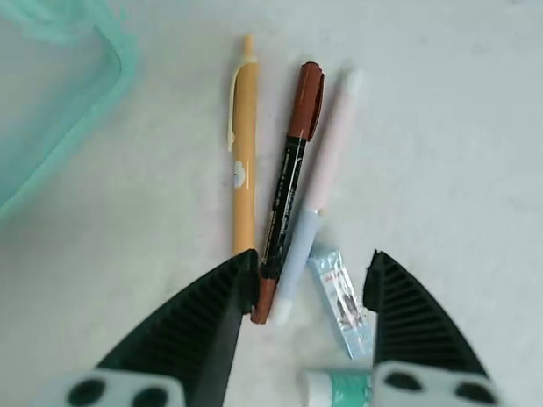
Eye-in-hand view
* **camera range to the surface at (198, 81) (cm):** 20.9
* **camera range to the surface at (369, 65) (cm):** 22.0
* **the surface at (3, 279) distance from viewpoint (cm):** 20.3
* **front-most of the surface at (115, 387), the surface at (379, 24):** surface at (115, 387)
